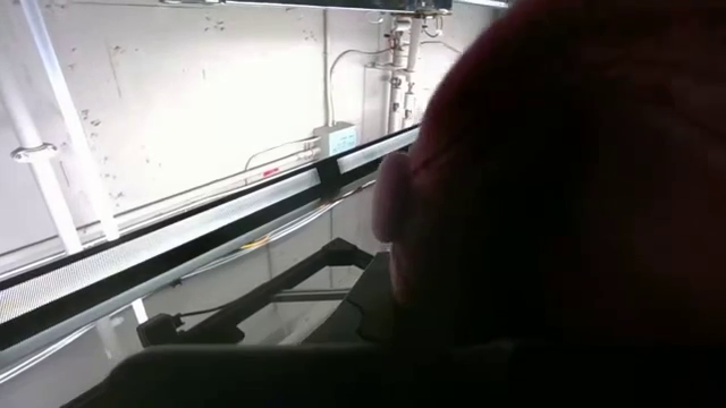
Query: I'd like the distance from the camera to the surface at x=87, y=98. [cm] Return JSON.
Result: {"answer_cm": 161.2}
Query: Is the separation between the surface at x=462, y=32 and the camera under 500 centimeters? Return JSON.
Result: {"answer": true}
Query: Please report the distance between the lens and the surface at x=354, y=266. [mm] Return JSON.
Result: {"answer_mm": 897}
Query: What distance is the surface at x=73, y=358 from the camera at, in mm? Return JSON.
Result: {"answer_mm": 1624}
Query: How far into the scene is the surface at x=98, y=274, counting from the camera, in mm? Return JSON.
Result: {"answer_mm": 945}
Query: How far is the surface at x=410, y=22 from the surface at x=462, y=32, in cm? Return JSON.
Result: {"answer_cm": 94.0}
